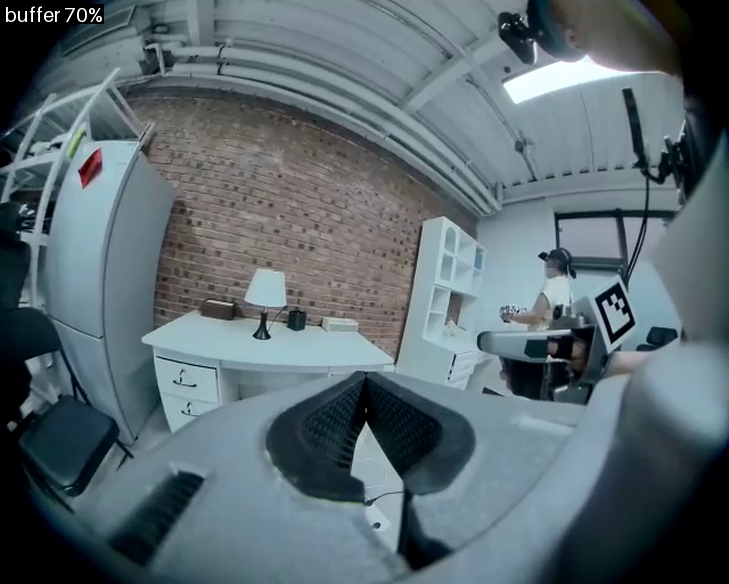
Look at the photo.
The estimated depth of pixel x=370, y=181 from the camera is 1.45 m.
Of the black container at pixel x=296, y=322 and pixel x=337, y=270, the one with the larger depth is pixel x=337, y=270.
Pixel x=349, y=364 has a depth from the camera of 0.78 m.
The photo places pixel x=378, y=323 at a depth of 1.61 m.
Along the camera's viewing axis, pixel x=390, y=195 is 1.56 m out.
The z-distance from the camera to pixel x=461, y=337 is 1.68 m.
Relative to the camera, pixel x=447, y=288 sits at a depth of 1.59 m.
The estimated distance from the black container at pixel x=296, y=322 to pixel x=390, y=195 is 1.41 m.
